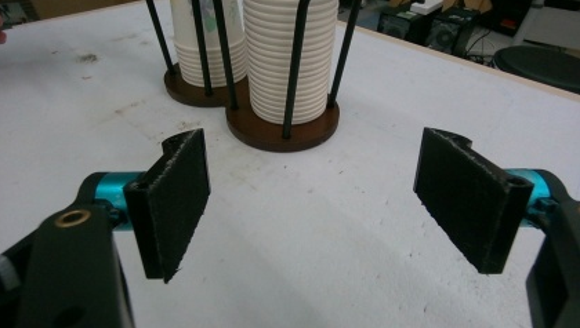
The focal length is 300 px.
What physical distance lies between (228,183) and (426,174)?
0.156 metres

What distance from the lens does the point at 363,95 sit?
1.077 feet

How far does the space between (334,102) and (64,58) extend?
350mm

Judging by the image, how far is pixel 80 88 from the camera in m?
0.323

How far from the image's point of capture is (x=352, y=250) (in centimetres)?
19.0

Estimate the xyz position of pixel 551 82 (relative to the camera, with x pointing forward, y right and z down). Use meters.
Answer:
(0.829, 0.724, -0.228)

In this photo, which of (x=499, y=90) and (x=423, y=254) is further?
(x=499, y=90)

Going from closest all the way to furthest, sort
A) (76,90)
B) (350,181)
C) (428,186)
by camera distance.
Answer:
(428,186) → (350,181) → (76,90)

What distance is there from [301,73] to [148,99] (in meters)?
0.175

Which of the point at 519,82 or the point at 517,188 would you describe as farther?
the point at 519,82

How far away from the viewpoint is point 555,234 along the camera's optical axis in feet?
0.216

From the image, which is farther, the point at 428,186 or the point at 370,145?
the point at 370,145

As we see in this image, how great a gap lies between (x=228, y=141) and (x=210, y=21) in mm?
110

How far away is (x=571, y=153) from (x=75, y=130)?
1.466 feet

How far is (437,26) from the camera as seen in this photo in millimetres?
1573

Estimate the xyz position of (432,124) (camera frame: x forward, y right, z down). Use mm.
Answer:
(293, 140, -38)

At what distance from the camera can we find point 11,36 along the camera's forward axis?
0.421m

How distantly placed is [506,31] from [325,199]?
2222 mm

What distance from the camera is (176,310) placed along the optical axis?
0.160 meters

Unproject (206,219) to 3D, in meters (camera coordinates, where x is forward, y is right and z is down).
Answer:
(0.204, -0.057, 0.038)

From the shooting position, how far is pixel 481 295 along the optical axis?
0.171m

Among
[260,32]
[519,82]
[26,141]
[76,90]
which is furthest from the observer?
[519,82]

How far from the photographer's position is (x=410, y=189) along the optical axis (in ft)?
0.754
